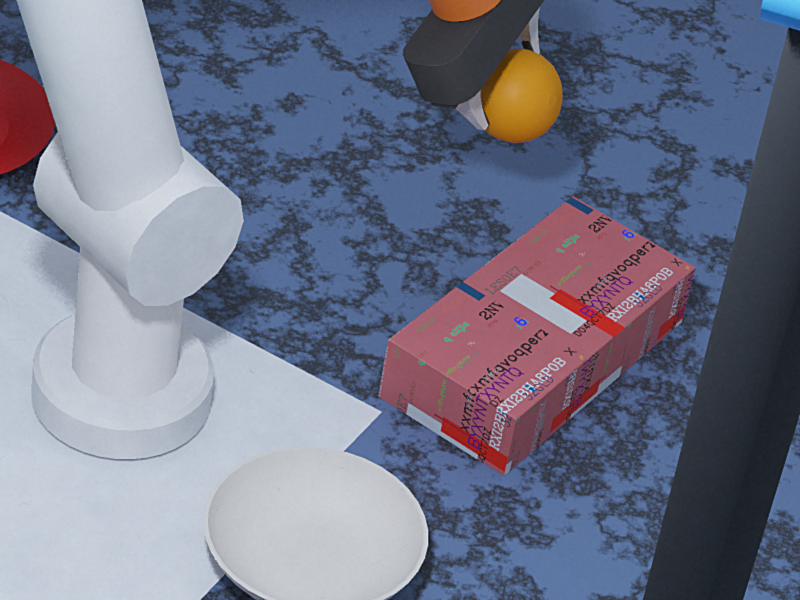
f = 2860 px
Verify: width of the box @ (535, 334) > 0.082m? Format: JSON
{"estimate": true}
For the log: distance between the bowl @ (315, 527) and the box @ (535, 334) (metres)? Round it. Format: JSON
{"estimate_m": 0.2}
